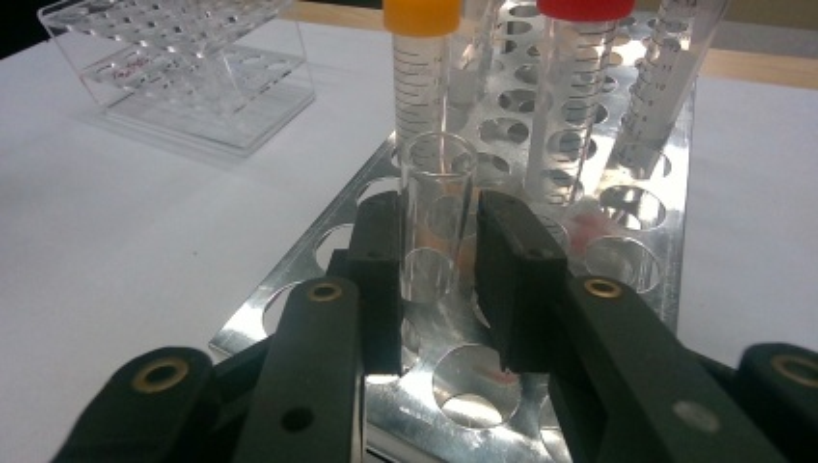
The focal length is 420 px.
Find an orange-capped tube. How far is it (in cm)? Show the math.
Pixel: (421, 24)
Endpoints: (384, 18), (458, 18)
Apparent size = 458 - 384 = 74 px
Physical size: about 1.9 cm
Depth = focal length * physical size / apparent size = 420 * 1.9 / 74 = 10.8 cm
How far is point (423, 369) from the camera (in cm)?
9.5
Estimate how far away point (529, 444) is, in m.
0.083
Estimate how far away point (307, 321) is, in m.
0.064
